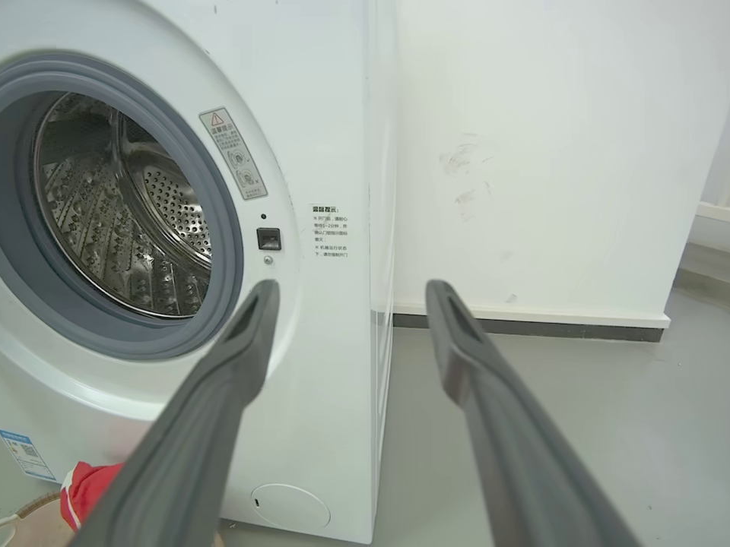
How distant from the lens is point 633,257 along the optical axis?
35.84 inches

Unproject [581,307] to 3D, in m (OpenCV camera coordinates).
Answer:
(0.553, 0.086, 0.980)

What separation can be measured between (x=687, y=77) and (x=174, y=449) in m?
1.053

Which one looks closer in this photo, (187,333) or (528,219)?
(187,333)

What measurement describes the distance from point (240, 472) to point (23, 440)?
386 millimetres

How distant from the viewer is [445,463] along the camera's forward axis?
0.692 metres

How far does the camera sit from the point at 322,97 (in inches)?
11.17

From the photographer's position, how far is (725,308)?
1.131m

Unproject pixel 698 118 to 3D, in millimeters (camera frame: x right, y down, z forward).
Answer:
(689, -320, 773)

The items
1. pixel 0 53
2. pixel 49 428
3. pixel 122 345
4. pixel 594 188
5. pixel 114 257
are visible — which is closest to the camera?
pixel 0 53

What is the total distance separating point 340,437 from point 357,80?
381 mm

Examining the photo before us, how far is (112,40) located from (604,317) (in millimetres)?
1113

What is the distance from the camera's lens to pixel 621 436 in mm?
736

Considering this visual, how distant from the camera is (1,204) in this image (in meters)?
0.423

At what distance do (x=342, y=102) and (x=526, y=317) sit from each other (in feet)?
2.893

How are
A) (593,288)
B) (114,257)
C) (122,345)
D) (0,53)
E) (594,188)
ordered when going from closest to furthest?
(0,53), (122,345), (114,257), (594,188), (593,288)

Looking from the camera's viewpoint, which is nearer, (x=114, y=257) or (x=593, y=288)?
(x=114, y=257)

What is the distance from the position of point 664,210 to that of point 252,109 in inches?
37.50

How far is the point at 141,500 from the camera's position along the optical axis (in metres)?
0.054

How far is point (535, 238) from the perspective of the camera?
3.041 ft

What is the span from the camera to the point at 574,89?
78.5cm

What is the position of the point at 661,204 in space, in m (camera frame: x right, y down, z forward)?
(0.667, -0.155, 0.854)

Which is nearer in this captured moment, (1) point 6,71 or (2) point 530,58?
(1) point 6,71
